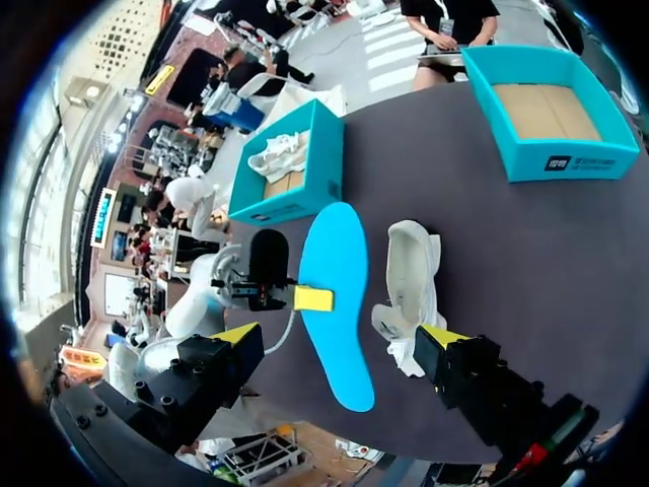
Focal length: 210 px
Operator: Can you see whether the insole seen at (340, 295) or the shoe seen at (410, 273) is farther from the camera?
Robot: shoe
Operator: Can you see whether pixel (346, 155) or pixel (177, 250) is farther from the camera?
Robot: pixel (177, 250)
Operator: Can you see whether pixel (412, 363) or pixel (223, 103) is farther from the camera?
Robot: pixel (223, 103)
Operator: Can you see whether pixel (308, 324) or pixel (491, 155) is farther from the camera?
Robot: pixel (491, 155)
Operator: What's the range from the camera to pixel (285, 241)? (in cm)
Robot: 30.7
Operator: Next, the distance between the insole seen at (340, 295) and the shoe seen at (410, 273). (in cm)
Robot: 18.0
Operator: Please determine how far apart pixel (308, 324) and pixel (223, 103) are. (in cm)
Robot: 315.9
